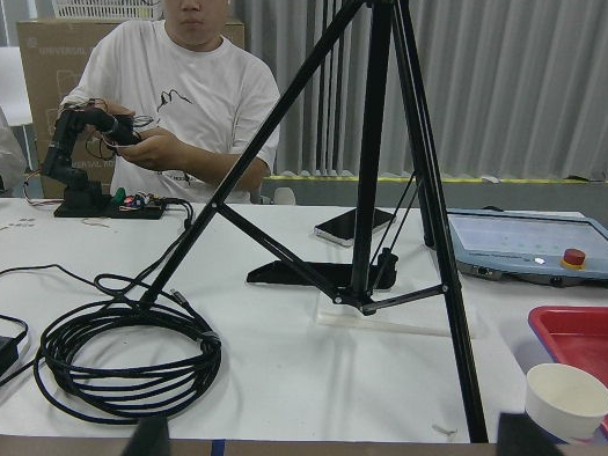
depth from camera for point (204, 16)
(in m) 1.275 metres
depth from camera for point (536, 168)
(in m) 3.490 metres
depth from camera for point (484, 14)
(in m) 3.097 metres
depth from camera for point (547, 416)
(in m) 0.484 metres
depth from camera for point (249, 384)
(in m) 0.607 metres
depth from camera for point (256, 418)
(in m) 0.562 metres
